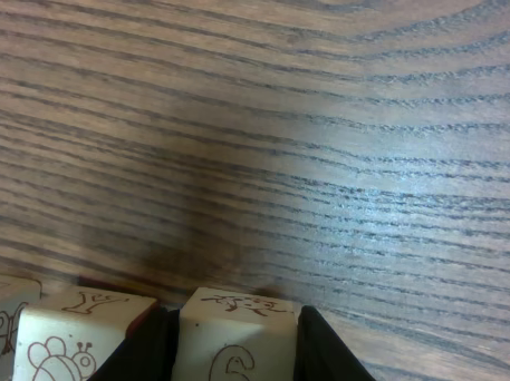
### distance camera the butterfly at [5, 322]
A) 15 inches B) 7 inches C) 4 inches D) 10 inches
C

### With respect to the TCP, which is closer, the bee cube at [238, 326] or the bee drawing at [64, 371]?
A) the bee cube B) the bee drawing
A

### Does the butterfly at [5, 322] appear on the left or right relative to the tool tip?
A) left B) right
A

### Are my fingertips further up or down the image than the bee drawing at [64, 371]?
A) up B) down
A

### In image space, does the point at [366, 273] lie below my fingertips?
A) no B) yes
A

